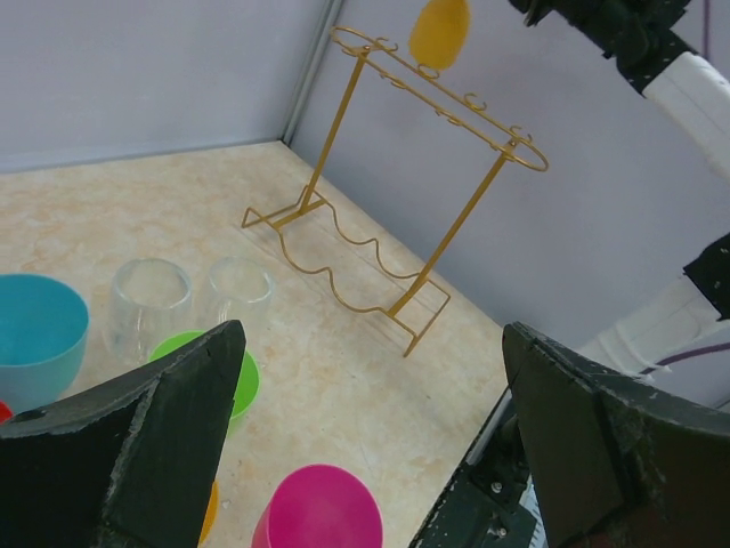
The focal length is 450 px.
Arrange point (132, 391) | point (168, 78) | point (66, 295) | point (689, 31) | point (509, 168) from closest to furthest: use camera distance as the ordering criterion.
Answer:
point (132, 391) < point (66, 295) < point (689, 31) < point (168, 78) < point (509, 168)

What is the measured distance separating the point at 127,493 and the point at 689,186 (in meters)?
0.83

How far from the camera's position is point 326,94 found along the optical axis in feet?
3.26

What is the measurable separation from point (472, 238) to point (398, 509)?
22.02 inches

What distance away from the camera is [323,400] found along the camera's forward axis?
56.5cm

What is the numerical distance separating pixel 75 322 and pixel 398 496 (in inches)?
15.06

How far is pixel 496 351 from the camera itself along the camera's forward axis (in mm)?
801

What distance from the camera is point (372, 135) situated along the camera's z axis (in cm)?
96.2

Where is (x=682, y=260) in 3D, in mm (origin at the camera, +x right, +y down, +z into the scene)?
(510, -23, 721)

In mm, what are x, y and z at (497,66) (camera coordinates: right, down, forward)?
(224, -366, 780)

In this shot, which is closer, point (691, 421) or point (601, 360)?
point (691, 421)

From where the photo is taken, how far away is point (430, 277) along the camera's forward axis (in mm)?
880

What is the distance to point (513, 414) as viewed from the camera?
68.8 centimetres

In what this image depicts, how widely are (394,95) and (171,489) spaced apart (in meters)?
0.91

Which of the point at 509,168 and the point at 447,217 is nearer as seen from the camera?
the point at 509,168

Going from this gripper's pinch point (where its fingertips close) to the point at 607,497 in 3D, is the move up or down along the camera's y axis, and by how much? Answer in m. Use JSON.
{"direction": "down", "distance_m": 0.022}

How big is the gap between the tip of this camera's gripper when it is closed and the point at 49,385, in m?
0.29

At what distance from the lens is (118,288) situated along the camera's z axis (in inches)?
13.32

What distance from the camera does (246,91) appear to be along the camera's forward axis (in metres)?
0.89

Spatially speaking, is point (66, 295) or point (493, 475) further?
point (493, 475)

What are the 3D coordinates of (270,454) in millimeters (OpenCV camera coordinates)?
(-109, 196, 485)

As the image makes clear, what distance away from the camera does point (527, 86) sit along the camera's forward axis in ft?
2.51

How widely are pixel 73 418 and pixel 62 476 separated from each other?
0.034ft

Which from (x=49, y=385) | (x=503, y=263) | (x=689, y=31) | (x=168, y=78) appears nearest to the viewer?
(x=49, y=385)

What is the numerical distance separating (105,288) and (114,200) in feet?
0.59

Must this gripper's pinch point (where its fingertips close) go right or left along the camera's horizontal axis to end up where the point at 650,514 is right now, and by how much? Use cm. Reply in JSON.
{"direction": "right", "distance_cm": 4.4}

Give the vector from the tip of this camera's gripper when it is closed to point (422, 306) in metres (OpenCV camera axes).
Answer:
(0.092, 0.037, 0.650)
